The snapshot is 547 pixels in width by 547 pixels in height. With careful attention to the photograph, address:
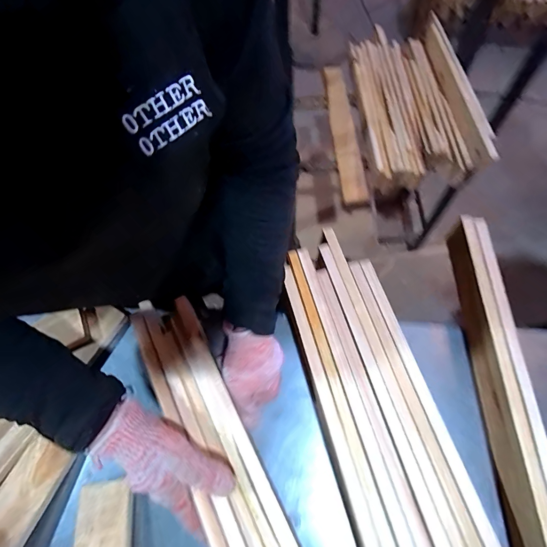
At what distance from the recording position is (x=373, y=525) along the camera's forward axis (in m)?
0.330

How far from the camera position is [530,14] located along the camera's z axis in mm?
1517

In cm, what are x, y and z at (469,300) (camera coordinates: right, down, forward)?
(26.4, 3.7, 44.7)

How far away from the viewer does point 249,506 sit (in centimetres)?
33.9

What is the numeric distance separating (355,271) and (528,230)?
4.433 feet

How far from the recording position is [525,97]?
1530 mm

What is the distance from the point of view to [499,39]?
166.3cm

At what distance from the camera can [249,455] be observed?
350mm

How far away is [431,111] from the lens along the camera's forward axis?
0.861 m

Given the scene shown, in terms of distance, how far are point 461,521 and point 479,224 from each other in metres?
0.353

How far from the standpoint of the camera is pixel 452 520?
32.7 cm

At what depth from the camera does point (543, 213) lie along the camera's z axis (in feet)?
4.508

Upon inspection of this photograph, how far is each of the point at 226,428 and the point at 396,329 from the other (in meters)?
0.233

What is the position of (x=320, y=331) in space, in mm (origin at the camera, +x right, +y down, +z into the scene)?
(58, 72, 414)

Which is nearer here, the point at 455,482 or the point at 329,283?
the point at 455,482

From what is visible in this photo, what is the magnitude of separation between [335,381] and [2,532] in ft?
1.366

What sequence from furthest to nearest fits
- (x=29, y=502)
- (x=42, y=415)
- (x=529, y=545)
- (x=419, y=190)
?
(x=419, y=190) > (x=29, y=502) > (x=529, y=545) > (x=42, y=415)

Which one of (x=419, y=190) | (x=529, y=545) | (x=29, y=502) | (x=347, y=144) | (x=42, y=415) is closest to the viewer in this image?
(x=42, y=415)

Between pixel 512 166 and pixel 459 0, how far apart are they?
82.5 cm

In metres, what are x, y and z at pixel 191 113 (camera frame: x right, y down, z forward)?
(-0.044, -0.086, 0.178)

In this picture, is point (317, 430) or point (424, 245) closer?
point (317, 430)

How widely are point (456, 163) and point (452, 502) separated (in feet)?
2.366

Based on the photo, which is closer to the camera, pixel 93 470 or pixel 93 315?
pixel 93 470
